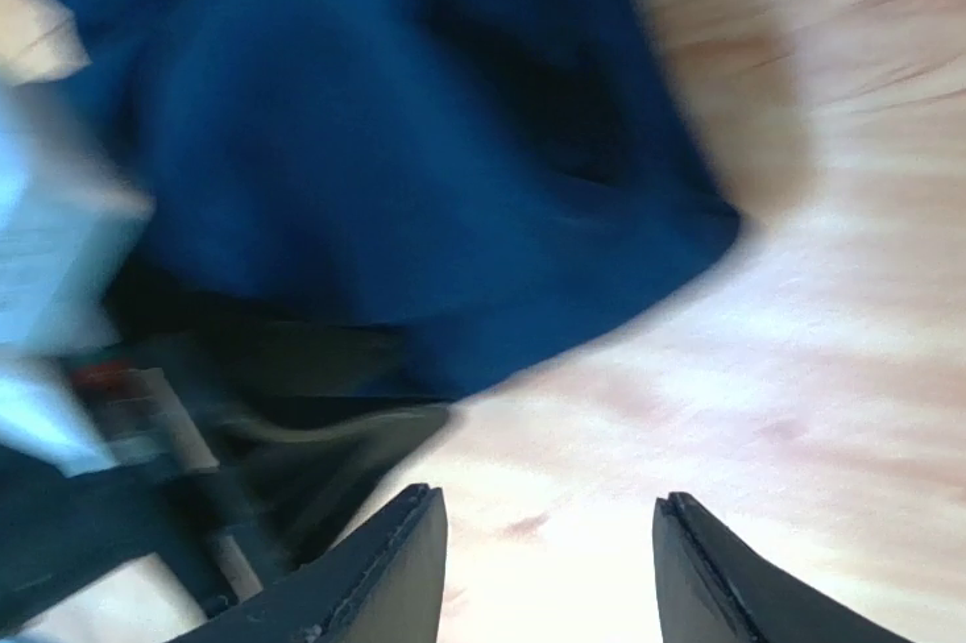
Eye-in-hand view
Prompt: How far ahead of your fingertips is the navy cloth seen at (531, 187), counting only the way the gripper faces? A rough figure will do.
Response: About 106 millimeters.

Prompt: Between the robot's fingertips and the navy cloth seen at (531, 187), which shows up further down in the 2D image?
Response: The robot's fingertips.

